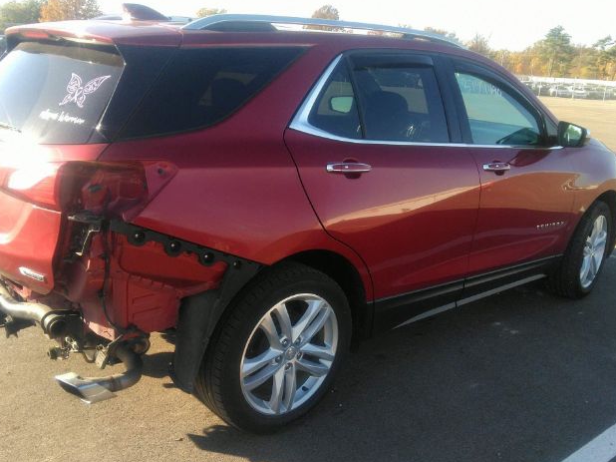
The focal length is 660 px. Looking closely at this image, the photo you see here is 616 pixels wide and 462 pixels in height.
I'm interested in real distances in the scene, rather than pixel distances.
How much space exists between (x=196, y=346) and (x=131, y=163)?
0.84 metres

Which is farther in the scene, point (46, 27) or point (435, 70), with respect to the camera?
point (435, 70)

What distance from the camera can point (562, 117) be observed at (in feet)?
76.2

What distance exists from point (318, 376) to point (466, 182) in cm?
143

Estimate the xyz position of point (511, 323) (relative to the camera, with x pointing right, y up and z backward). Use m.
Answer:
(1.46, -0.66, -4.70)

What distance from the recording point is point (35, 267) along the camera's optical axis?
270cm

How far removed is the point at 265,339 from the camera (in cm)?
315

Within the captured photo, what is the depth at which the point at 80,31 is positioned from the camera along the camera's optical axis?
2987mm

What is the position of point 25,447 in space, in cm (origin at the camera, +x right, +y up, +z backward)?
(-130, -99, -302)

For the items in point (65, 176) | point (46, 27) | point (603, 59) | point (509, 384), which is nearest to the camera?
point (65, 176)

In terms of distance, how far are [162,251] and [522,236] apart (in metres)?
2.70

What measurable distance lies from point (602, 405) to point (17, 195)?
125 inches

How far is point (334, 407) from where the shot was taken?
350cm

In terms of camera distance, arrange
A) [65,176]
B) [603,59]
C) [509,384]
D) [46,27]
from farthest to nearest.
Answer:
1. [603,59]
2. [509,384]
3. [46,27]
4. [65,176]

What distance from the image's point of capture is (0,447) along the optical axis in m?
3.01

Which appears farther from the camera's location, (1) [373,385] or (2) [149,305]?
(1) [373,385]

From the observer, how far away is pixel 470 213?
12.8ft

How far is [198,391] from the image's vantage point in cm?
307

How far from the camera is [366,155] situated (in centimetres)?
331

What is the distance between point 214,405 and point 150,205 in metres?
1.03

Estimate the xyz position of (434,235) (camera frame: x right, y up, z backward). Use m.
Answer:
(0.71, -0.03, -3.72)

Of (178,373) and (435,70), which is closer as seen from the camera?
(178,373)

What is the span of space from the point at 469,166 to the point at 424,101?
0.47m
